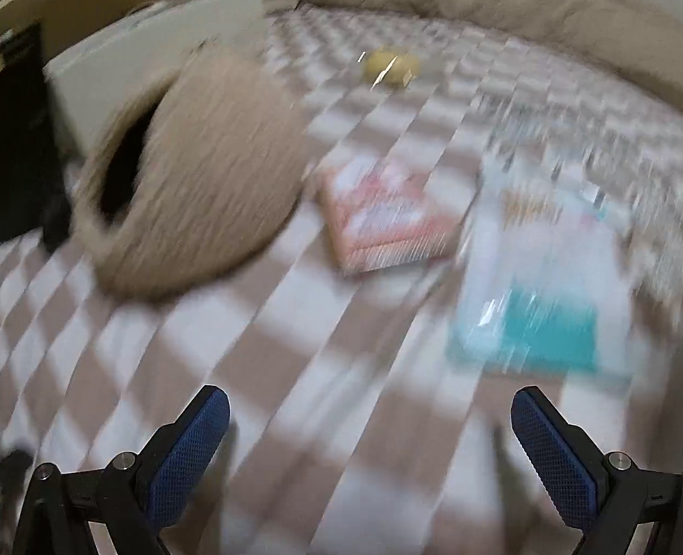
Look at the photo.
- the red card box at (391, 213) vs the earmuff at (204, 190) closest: earmuff
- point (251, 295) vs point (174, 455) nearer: point (174, 455)
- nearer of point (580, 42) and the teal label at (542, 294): teal label at (542, 294)
